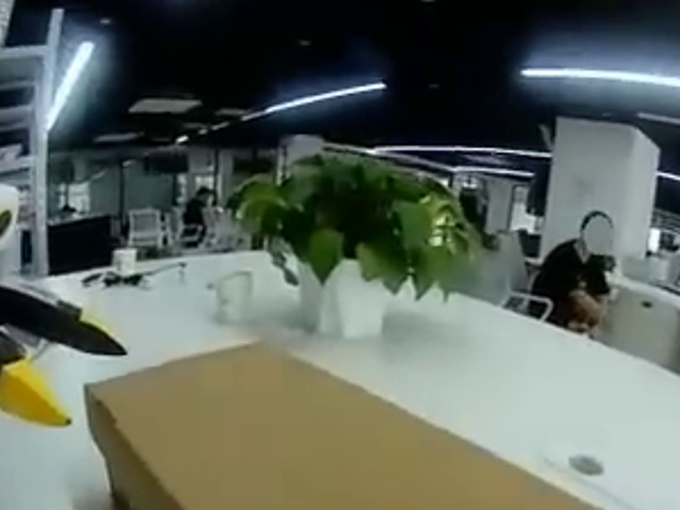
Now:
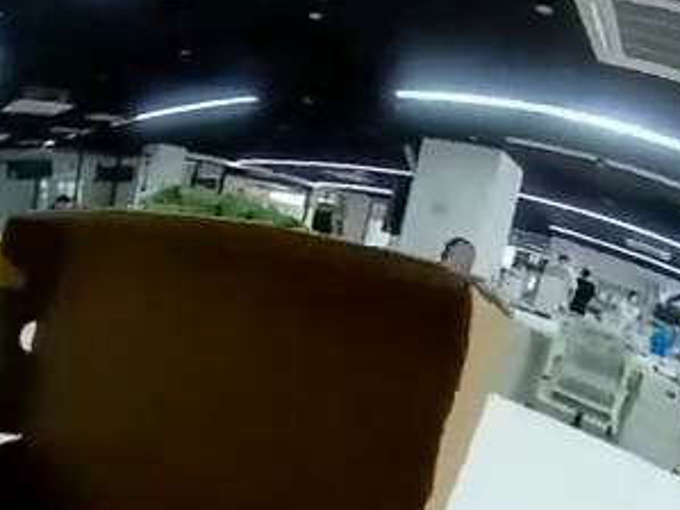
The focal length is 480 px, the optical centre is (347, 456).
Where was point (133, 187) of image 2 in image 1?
[272, 179]
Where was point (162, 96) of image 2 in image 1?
[288, 89]
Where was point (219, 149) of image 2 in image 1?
[354, 137]
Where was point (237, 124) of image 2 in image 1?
[368, 112]
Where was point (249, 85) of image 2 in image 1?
[372, 73]
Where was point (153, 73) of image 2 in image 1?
[274, 67]
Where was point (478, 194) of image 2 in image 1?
[617, 173]
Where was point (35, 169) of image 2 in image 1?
[171, 164]
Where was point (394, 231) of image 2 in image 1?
[538, 213]
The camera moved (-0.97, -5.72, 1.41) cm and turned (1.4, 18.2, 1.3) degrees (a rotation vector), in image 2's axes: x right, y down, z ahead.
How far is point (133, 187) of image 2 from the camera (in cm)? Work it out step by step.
Match in image 1: (272, 179)
Lens distortion: too large to triangulate
Estimated depth ~ 547.8 cm
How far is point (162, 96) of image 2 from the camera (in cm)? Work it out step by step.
Match in image 1: (288, 89)
Lens distortion: too large to triangulate
Estimated depth ~ 420.6 cm
